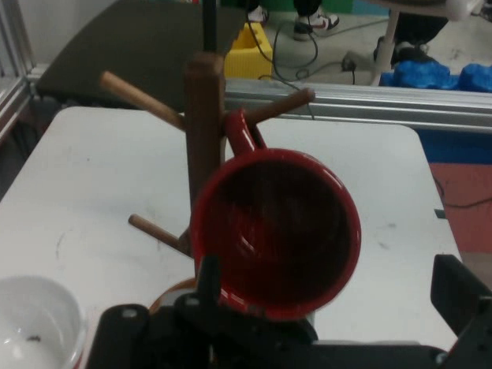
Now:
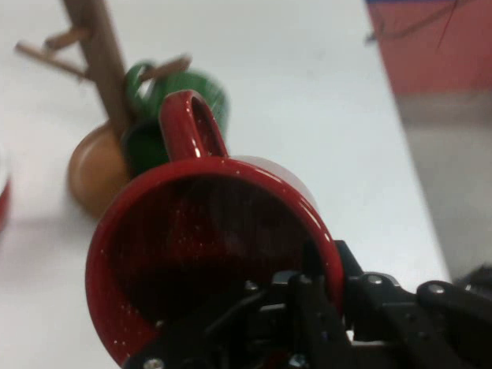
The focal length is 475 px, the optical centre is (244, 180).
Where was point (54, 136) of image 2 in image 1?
[128, 287]
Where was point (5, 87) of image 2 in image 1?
[86, 231]
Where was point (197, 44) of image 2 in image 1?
hidden
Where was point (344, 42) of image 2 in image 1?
[414, 216]
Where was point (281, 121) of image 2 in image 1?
[354, 294]
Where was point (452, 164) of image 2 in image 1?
out of view
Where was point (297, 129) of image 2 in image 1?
[371, 305]
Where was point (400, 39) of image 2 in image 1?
[450, 201]
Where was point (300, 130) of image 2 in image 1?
[374, 307]
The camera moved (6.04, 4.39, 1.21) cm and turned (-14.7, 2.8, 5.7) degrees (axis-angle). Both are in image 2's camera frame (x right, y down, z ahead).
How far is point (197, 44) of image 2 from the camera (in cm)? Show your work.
Match in image 1: hidden, so can't triangulate
Depth by eye ≈ 62.7 cm
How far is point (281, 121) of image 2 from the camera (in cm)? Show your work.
Match in image 1: (354, 294)
Lens distortion: small
With the camera's turn undone = (354, 294) rotated by (14.7, -2.8, -5.7) degrees = (332, 160)
Disparity in x = 332 − 281 = 51 px
Pixels from centre = 332 − 244 = 88 px
Depth = (focal length × move right − pixels from centre × move ahead) ÷ disparity = (475 × 6.04 − 88 × 1.21) ÷ 51 = (2869 − 106.48) ÷ 51 = 2762.52 ÷ 51 = 54.2 cm
